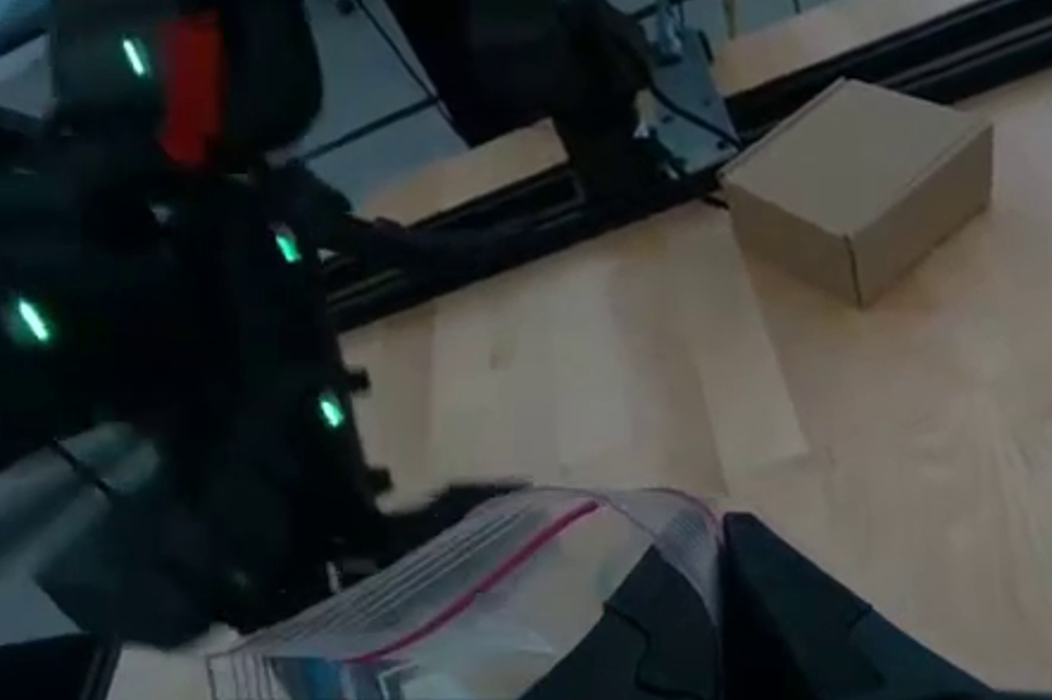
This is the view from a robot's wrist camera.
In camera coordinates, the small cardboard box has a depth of 40.4 cm.
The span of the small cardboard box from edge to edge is 12.7 cm.
